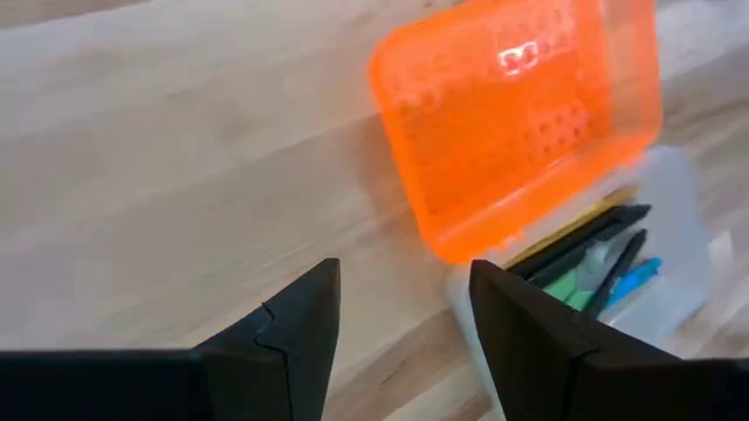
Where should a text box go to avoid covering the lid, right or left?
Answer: Left
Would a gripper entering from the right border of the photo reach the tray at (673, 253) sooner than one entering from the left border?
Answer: Yes
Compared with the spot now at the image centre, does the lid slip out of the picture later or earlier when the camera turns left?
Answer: Earlier
